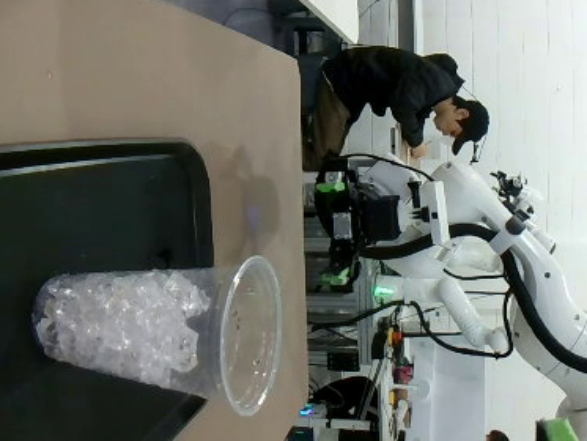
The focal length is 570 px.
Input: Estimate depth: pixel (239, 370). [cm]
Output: about 33 centimeters
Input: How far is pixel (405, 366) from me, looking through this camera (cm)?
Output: about 276 centimeters
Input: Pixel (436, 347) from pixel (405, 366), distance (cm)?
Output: about 22 centimeters
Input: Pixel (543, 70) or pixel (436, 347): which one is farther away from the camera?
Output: pixel (543, 70)
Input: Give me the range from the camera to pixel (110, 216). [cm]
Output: about 44 centimeters
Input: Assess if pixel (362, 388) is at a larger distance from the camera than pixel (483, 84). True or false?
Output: false
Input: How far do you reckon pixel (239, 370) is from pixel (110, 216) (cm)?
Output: about 18 centimeters
